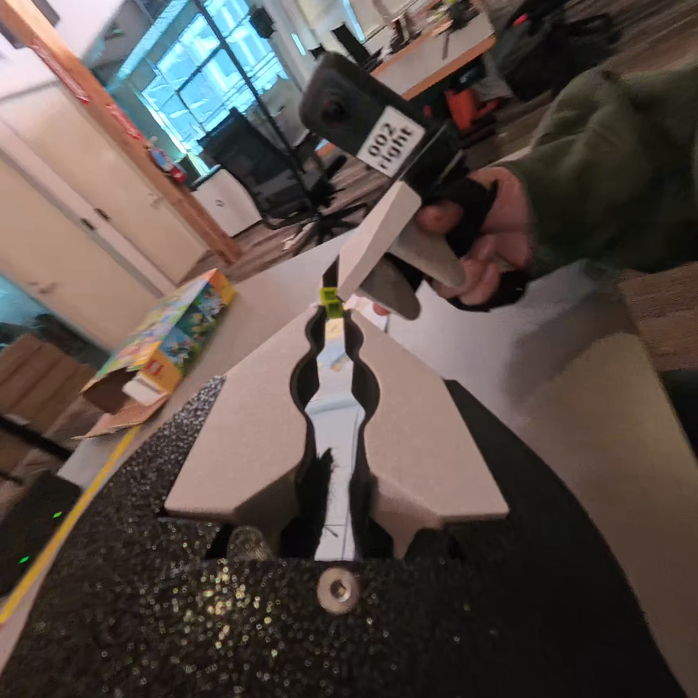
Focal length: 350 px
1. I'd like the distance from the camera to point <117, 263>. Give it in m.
3.990 m
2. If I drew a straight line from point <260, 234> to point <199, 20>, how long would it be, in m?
3.595 m
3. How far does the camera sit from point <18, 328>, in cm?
316.0 cm
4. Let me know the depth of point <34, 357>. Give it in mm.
3207 mm
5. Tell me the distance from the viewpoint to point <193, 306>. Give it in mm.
595 mm
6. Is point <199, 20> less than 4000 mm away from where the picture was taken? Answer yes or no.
No
